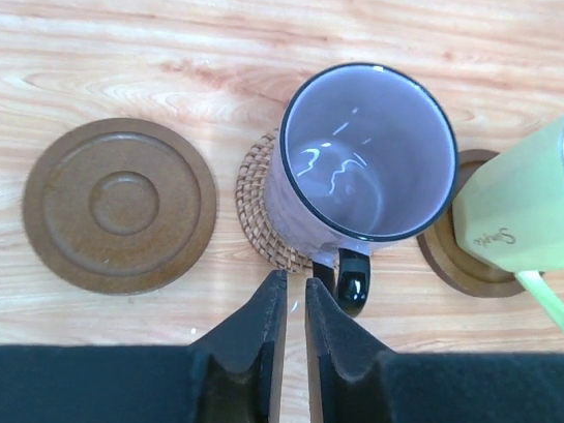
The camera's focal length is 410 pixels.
Ignoring sideways offset, the tan woven round coaster at [264, 238] is ahead of the fingertips along the gripper's axis by 8.3cm.
The sideways correction needed to align the end effector with the dark brown round coaster at [119, 210] is 10.9cm left.
The side offset from the fingertips to the tan woven round coaster at [264, 238] works out to 2.2cm left.
